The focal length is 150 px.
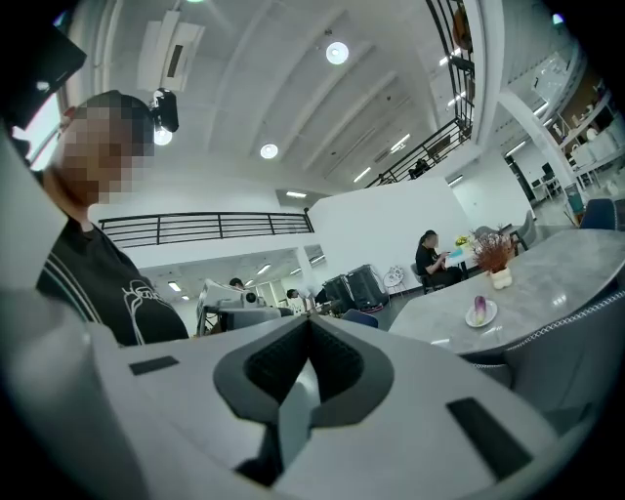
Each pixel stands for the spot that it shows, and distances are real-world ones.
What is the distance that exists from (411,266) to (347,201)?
280.1 centimetres

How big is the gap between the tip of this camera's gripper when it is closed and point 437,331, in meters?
0.68

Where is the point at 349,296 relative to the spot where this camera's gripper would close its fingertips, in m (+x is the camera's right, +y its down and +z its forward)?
(1.056, 1.309, 3.722)

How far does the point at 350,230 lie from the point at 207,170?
16.516 feet

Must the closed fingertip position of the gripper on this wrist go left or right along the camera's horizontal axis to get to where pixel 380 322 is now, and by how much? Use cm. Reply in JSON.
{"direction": "right", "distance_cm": 132.2}

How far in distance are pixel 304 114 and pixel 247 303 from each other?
619.7 centimetres

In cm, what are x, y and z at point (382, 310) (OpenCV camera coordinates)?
(162.4, 144.4, 300.0)

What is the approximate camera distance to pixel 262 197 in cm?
501.7

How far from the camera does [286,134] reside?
480.5 centimetres

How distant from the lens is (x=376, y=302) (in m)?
3.18

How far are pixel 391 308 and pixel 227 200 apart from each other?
17.420 feet

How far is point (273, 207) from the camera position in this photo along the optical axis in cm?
515.4

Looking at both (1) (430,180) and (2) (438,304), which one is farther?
(1) (430,180)

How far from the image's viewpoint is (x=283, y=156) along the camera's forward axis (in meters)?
5.79

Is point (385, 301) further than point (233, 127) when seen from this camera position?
No

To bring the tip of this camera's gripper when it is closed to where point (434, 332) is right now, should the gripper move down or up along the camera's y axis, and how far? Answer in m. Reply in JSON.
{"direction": "down", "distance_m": 0.299}

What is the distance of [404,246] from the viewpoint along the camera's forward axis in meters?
3.15

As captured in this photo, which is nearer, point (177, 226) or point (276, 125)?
point (177, 226)

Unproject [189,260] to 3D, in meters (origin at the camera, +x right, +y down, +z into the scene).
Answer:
(-2.715, 0.315, 2.785)

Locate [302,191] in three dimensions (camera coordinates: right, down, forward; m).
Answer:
(-0.383, -2.535, 6.630)

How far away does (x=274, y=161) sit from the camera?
588.8 cm

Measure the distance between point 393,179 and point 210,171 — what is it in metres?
6.47

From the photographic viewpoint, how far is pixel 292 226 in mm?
5272

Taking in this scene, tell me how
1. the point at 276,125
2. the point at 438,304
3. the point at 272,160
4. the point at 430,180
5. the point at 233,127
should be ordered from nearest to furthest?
the point at 438,304, the point at 430,180, the point at 233,127, the point at 276,125, the point at 272,160

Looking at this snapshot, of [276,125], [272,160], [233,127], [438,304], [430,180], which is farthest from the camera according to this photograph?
[272,160]

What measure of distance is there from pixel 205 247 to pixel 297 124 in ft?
16.85

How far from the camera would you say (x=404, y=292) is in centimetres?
318.7
